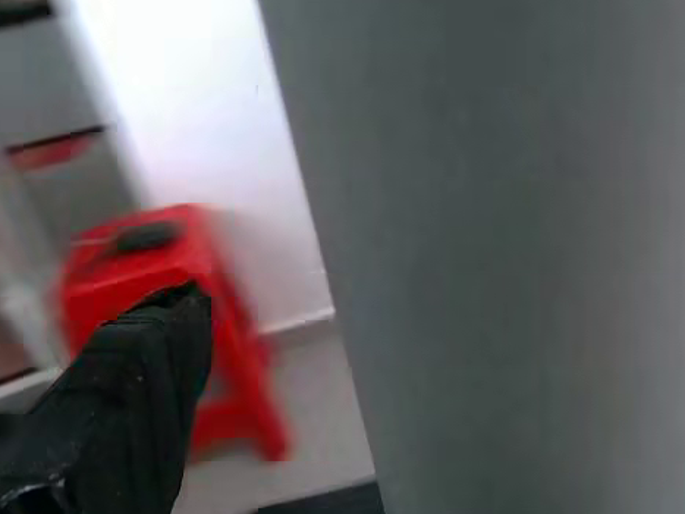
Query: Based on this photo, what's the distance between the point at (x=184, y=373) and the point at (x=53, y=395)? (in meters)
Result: 0.019
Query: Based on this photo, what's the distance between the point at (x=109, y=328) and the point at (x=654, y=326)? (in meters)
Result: 0.072
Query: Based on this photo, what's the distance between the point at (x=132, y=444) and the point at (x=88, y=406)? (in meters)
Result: 0.007
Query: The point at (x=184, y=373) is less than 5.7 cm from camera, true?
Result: No.
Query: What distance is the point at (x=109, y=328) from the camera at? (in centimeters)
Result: 8.5
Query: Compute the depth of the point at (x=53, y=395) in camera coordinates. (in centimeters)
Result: 6.9
